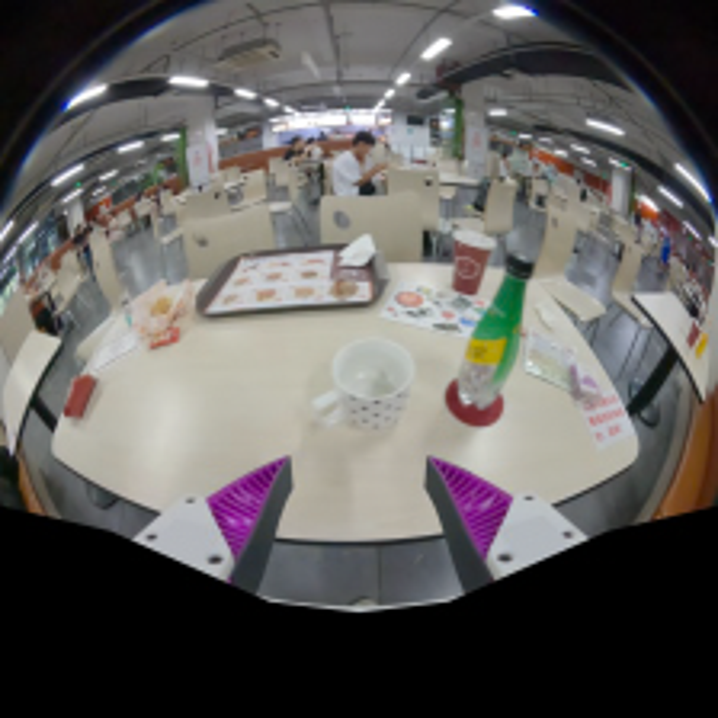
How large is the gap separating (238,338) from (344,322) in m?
0.196

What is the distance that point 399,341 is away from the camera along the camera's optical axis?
1.507 feet

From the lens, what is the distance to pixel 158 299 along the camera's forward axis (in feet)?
1.689

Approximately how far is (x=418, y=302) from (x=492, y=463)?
343 millimetres

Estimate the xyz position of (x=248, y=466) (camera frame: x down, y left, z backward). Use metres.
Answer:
(0.132, 0.136, -0.302)

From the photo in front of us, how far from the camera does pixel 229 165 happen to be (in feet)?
16.641

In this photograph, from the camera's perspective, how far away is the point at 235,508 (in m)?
0.090

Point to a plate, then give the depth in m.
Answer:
(418, 302), 0.541 m

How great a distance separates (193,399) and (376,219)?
747mm

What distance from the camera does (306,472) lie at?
30.0cm

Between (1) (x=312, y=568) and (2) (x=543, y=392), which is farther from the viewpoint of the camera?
(1) (x=312, y=568)

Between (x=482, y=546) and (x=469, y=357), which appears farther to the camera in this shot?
(x=469, y=357)

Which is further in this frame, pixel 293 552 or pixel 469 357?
pixel 293 552

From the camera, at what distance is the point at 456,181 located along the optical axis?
183.7 cm

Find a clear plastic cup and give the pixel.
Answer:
(373, 386)

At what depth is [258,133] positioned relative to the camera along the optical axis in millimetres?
4866

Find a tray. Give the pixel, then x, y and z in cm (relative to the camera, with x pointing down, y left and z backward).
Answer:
(290, 283), at (-16.1, 15.5, -58.5)

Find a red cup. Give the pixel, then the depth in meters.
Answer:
(472,258), 0.499 meters

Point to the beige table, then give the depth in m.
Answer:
(225, 402), 0.371 m

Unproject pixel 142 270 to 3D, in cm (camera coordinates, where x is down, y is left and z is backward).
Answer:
(-114.4, 288.1, -269.7)

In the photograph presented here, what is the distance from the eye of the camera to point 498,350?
0.275 meters

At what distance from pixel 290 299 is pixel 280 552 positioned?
88.0 cm
